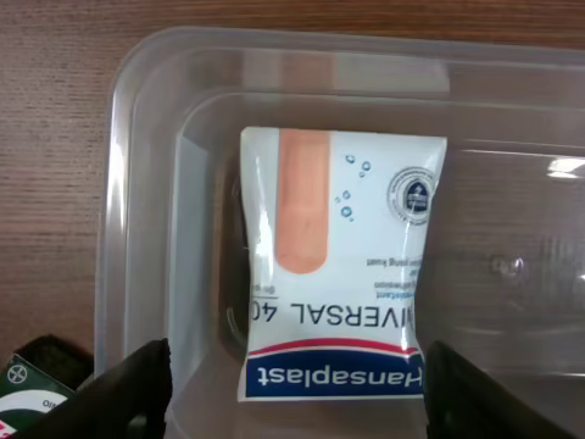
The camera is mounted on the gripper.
Prompt: How far are the spot at <518, 301> and the spot at <96, 31> from each other (cm)?
Response: Looks like 25.2 cm.

Prompt: please estimate depth for the spot at <93, 255>
Give it in cm.
Response: 19.7 cm from the camera.

Prompt: how far away is the spot at <430, 329> from the spot at <248, 210>
Give it in cm.
Response: About 11.6 cm, straight-line.

